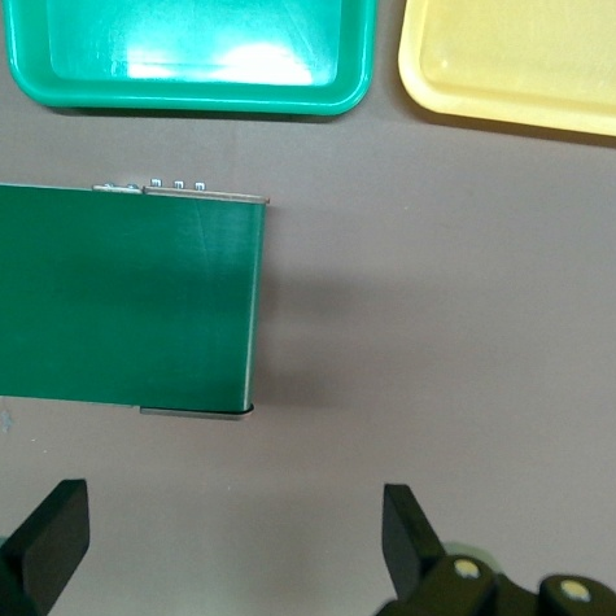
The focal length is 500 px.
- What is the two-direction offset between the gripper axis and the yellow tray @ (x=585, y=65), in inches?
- 9.7 inches to the right, then 8.6 inches up
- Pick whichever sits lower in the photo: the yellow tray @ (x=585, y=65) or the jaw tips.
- the jaw tips
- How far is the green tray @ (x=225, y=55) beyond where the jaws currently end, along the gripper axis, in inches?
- 9.1 inches
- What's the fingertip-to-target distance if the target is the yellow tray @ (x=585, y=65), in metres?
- 0.401 metres
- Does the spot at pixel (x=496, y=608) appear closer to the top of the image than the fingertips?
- no
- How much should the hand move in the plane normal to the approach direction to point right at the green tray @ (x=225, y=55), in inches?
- 0.9 inches to the left, then 8.8 inches up
